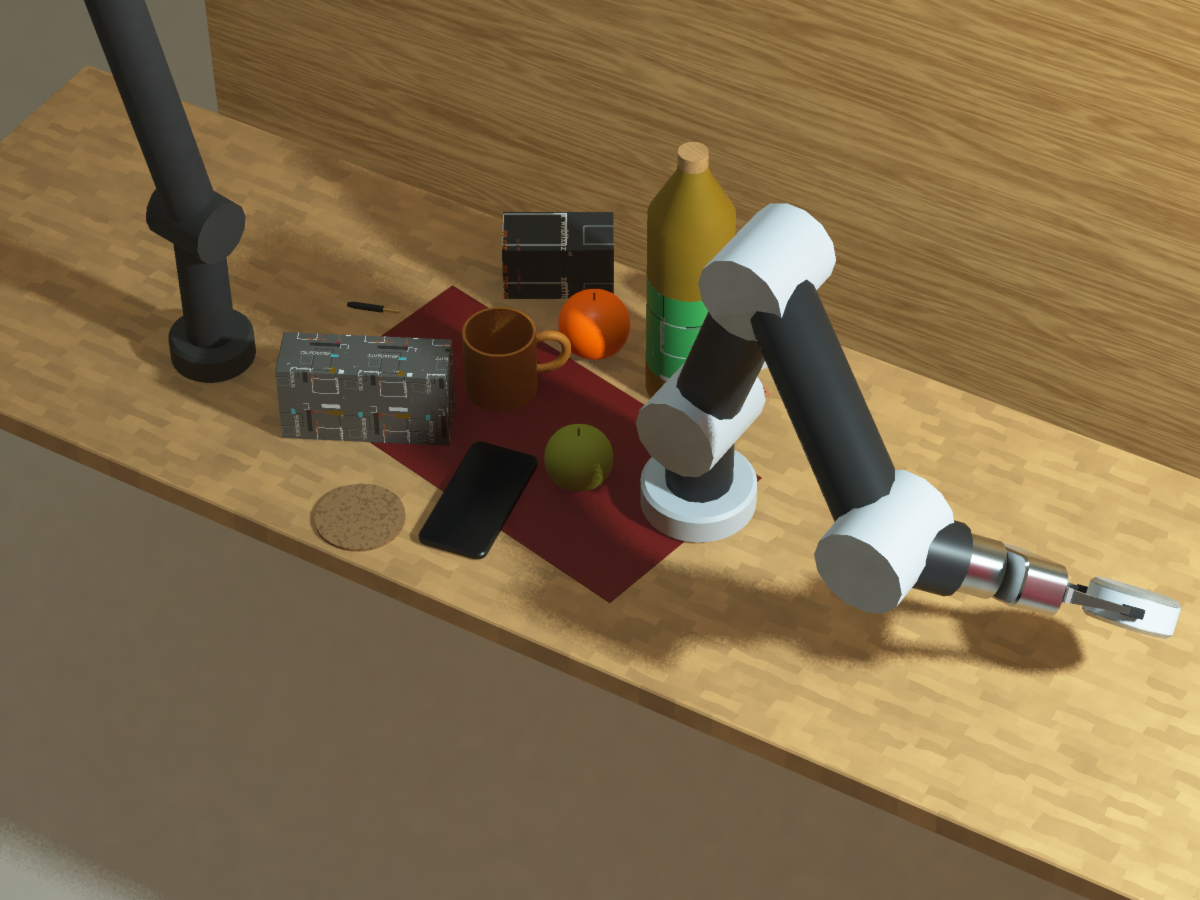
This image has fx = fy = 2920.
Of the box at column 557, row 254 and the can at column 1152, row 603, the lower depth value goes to the can.
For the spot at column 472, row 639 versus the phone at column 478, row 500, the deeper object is the spot at column 472, row 639.
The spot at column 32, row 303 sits 3.14 m from the camera.
